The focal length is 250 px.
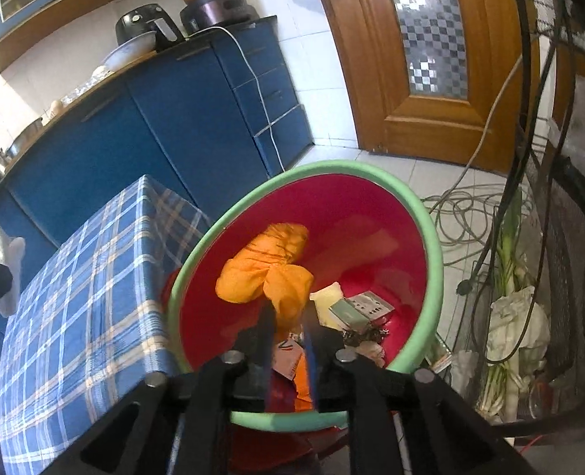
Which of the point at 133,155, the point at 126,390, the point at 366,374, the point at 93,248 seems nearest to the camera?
the point at 366,374

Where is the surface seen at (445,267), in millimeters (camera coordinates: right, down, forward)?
(488, 92, 696)

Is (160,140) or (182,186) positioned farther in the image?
(182,186)

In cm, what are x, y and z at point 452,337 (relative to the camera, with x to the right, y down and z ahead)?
(43.5, 26.9, 54.7)

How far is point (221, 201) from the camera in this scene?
100.3 centimetres

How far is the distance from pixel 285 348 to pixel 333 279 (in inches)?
5.65

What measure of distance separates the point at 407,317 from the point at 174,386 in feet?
1.119

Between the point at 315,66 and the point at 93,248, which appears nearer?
the point at 93,248

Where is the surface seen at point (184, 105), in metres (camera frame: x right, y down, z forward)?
(-0.373, -0.461, 0.736)

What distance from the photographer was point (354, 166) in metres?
0.226

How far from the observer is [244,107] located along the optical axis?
0.949 metres

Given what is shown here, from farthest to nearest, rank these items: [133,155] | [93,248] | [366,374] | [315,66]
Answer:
[315,66] > [133,155] > [93,248] > [366,374]

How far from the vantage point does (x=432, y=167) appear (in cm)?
100.5

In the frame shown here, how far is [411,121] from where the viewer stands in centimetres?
92.2

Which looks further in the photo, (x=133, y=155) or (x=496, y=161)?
(x=496, y=161)

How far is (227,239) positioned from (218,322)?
0.319 feet

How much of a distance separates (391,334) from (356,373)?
32.1 cm

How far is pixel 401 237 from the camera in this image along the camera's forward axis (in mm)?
225

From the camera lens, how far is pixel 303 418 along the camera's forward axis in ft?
0.385

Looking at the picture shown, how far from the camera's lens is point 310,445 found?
241mm

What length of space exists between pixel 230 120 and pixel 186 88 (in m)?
0.240

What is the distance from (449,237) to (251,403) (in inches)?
35.14

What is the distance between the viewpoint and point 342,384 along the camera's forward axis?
0.228ft
